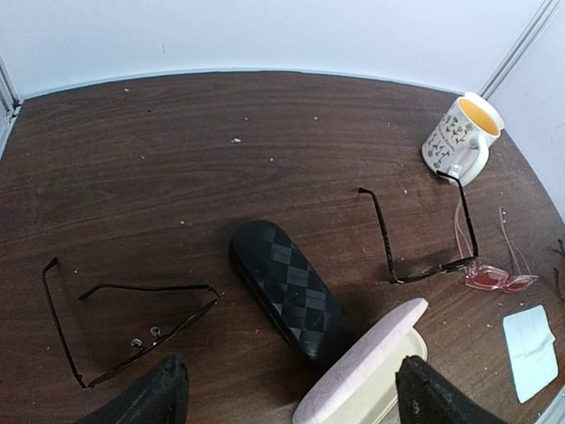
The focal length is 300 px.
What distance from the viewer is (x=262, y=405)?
237 mm

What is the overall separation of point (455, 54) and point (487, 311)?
1.984 feet

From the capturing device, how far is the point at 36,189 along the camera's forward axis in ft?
0.918

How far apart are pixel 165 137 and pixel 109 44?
217 mm

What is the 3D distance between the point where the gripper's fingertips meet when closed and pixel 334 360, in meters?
0.172

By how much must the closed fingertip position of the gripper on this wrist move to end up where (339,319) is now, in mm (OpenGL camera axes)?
(45, -38, -170)

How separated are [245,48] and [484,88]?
2.395 feet

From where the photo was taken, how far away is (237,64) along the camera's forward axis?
0.483m

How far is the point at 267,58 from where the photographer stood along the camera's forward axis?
1.622 ft

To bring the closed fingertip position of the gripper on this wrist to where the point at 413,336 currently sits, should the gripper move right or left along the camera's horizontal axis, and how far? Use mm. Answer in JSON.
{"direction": "right", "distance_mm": 132}

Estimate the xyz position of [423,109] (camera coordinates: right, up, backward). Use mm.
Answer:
(282, 235, -557)

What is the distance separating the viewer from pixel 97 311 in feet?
0.787

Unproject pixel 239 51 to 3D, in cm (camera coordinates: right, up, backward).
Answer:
(-8.9, 30.1, -46.6)

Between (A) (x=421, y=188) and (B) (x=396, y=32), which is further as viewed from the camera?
(B) (x=396, y=32)

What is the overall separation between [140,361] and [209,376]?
6.6 cm

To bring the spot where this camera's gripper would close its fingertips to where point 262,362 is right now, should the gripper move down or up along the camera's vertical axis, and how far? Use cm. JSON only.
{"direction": "down", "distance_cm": 8.0}

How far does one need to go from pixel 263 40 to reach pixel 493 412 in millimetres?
675

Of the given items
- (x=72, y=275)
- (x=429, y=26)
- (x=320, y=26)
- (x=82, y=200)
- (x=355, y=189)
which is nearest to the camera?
(x=72, y=275)

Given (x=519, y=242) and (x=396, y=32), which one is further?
(x=396, y=32)

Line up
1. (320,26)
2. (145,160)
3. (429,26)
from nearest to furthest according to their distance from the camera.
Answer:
(145,160), (320,26), (429,26)

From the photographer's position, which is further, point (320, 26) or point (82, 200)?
point (320, 26)

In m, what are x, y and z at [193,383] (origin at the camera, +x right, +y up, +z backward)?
(-0.087, -0.148, -0.233)

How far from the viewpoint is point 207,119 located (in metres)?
0.396

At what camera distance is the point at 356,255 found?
1.116 ft

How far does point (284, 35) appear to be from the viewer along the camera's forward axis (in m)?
0.462

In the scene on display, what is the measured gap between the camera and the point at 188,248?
0.298 metres

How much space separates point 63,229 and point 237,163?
0.749 ft
